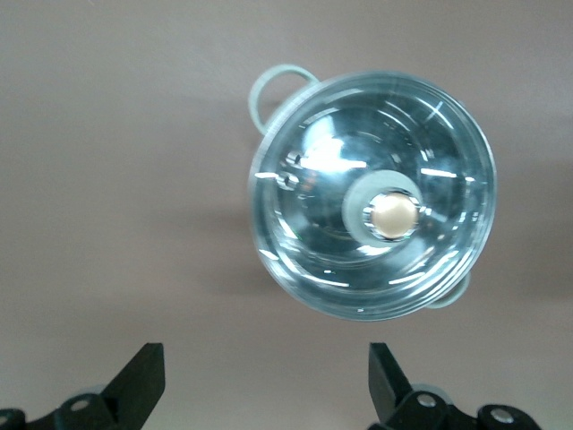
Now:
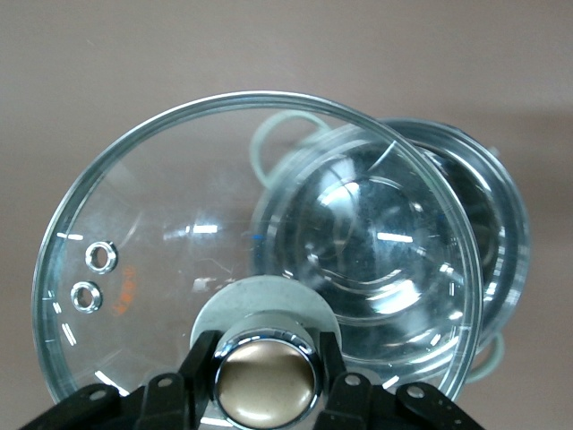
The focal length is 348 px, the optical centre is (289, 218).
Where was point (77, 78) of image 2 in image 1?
[78, 37]
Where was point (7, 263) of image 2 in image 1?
[10, 219]
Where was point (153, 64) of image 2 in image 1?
[153, 25]
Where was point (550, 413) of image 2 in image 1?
[507, 347]
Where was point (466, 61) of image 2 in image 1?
[440, 31]
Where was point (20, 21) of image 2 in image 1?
out of view
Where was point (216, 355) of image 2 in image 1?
moved
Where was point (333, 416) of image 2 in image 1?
on the gripper
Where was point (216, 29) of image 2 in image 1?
out of view
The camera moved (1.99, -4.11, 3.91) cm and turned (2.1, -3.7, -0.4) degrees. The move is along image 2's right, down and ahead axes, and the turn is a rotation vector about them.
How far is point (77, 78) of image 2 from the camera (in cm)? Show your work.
Match in image 1: (78, 37)
Lens distortion: small
With the camera's turn undone = (78, 37) rotated by (-2.1, 3.7, 0.4) degrees = (112, 58)
Disparity in x = 112 − 77 = 35 px
Pixels from centre = 112 − 289 = -177 px
Depth = (focal length × move right − pixels from centre × move ahead) / disparity = (348 × 1.99 − (-177) × 3.91) / 35 = (692.52 − (-692.07)) / 35 = 1384.59 / 35 = 39.6 cm
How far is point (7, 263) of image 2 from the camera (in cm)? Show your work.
Match in image 1: (10, 219)
Lens distortion: small
With the camera's turn undone = (10, 219) rotated by (-2.1, 3.7, 0.4) degrees = (45, 230)
Disparity in x = 45 − 7 = 38 px
Pixels from centre = 45 − 289 = -244 px
Depth = (focal length × move right − pixels from centre × move ahead) / disparity = (348 × 1.99 − (-244) × 3.91) / 38 = (692.52 − (-954.04)) / 38 = 1646.56 / 38 = 43.3 cm
